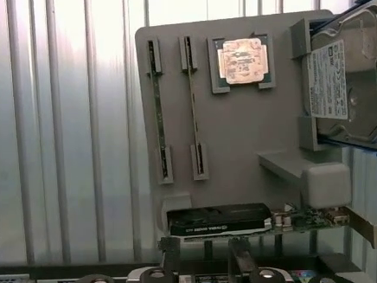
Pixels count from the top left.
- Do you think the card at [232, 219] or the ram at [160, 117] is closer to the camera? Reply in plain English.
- Closer: the card
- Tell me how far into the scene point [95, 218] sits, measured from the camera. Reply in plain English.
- Roughly 37.1 cm.
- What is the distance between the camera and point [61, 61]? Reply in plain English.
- I'd estimate 35.7 cm.
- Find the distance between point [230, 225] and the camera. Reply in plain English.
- Close to 29.5 cm.
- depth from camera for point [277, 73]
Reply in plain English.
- 35.5 cm or so.
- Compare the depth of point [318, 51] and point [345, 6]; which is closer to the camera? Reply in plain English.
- Closer: point [318, 51]
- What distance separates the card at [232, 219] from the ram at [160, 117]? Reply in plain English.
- I'd say 12.4 cm.
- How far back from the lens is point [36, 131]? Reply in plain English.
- Around 36.2 cm.
